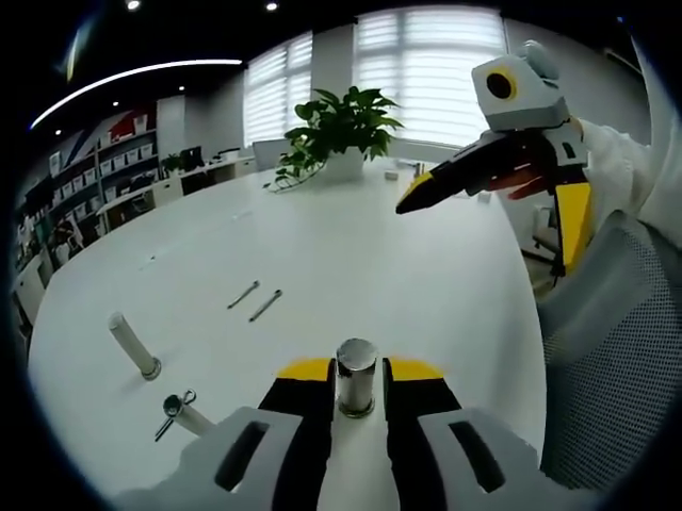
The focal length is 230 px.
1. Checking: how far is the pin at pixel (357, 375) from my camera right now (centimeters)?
9.8 cm.
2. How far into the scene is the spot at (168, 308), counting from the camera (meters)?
0.203 m.
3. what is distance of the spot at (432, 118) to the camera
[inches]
75.1 in.
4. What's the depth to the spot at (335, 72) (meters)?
2.064 m.
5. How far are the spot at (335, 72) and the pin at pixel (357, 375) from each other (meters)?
3.078 m.
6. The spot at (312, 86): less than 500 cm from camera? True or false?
True.
